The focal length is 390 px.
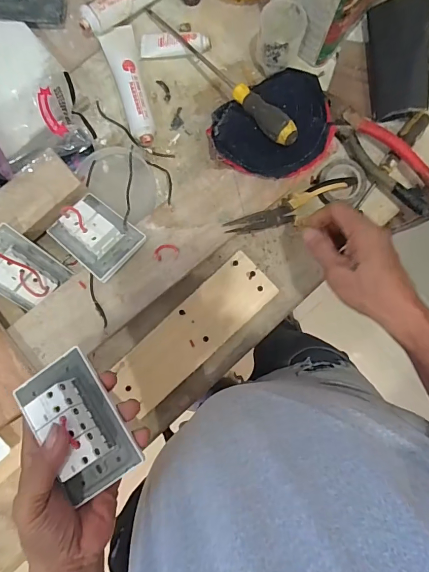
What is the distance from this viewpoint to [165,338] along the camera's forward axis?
1.723ft

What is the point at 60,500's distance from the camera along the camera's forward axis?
0.33 metres

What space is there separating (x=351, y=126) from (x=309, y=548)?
0.50m

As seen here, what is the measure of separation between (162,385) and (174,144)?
1.112 feet

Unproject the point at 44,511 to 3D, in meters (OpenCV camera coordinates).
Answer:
(-0.135, 0.180, 0.308)

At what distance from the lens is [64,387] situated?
33.7 cm

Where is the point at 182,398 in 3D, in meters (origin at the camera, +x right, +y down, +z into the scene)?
(-0.044, 0.154, 0.530)

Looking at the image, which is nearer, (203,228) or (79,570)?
(79,570)

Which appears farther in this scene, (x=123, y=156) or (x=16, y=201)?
(x=123, y=156)

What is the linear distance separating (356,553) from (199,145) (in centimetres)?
50.3

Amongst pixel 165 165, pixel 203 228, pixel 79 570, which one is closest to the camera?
pixel 79 570

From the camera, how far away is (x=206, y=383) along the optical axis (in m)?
0.54

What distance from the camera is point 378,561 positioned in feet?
0.64

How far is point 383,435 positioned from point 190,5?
0.62 metres

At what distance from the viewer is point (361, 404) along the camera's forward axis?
1.206 feet

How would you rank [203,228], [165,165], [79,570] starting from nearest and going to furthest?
1. [79,570]
2. [203,228]
3. [165,165]

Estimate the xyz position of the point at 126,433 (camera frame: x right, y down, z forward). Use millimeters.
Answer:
(-78, 129, 340)

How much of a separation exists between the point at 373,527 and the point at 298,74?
50.8 centimetres

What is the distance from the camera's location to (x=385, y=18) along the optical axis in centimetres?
53.7

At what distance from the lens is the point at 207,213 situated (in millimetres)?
502

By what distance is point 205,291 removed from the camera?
1.720 feet

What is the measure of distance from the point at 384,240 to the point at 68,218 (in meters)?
0.37
